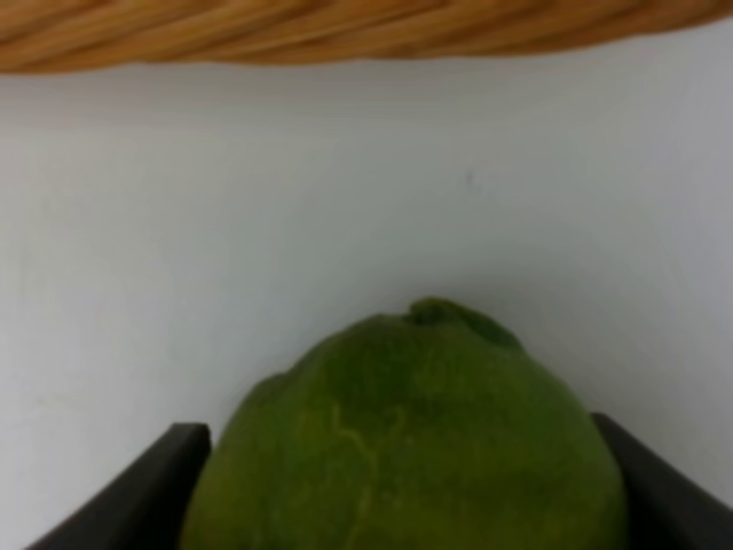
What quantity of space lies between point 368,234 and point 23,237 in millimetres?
75

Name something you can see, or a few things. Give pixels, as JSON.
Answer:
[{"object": "fruit", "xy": [407, 440]}]

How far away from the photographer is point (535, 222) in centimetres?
14.5

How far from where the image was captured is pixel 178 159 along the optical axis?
0.150m

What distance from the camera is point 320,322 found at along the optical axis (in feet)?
0.484

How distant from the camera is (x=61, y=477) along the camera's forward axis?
0.098 metres

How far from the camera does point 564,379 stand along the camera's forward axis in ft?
0.474

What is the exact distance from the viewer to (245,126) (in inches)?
5.88

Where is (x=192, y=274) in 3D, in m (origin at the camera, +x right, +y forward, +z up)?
(-0.037, 0.150, 0.001)

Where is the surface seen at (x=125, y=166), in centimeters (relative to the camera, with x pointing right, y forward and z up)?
(-5.2, 15.1, 2.4)

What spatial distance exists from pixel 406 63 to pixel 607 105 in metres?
0.043

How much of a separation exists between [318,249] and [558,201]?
2.02 inches

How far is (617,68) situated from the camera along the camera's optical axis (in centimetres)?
14.4

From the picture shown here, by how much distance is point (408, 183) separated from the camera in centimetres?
14.7
